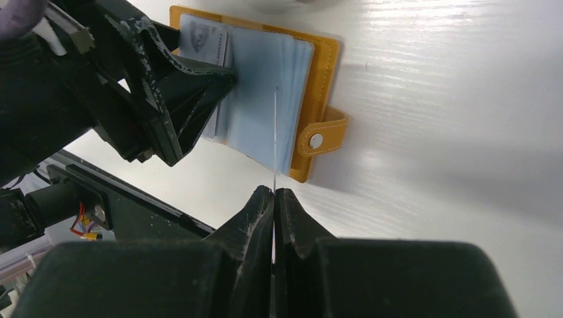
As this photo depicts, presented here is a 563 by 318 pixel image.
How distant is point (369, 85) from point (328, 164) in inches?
2.43

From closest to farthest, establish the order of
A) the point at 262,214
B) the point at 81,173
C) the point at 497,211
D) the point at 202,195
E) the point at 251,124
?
the point at 262,214, the point at 497,211, the point at 251,124, the point at 202,195, the point at 81,173

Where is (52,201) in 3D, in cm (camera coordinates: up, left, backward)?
(-6.8, 35.7, -44.5)

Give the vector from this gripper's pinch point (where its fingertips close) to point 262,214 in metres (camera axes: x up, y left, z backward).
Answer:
(-0.003, 0.004, 0.043)

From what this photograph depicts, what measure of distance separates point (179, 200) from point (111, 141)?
187 mm

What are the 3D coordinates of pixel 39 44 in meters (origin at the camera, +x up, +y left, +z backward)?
(0.047, 0.100, -0.118)

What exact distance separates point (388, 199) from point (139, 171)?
0.304 metres

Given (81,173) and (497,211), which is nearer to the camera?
(497,211)

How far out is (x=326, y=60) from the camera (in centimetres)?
17.9

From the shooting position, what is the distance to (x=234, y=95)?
0.729 ft

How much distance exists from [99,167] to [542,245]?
49.1 centimetres

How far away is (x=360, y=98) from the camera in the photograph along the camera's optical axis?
0.179 m

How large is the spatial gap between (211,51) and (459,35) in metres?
0.163

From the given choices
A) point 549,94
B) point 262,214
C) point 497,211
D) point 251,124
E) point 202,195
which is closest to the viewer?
point 262,214

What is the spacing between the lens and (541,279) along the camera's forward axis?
0.155m

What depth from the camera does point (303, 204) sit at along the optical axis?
0.231m

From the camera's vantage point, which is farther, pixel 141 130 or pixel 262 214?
pixel 141 130

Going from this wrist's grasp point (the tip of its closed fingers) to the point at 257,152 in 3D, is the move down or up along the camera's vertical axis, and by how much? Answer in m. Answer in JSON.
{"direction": "up", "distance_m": 0.022}

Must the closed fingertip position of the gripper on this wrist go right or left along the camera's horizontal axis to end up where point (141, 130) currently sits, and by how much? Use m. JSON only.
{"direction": "left", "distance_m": 0.076}

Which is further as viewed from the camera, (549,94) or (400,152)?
(400,152)

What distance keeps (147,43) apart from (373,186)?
15.6 cm

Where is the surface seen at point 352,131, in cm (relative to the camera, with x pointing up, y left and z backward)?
(1.7, -4.9, -18.9)

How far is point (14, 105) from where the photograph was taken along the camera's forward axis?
12.0 centimetres

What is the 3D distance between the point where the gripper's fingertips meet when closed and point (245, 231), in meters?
0.064

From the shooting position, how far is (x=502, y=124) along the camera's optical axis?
0.470ft

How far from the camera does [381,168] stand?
18.5 cm

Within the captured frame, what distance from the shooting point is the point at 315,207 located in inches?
8.89
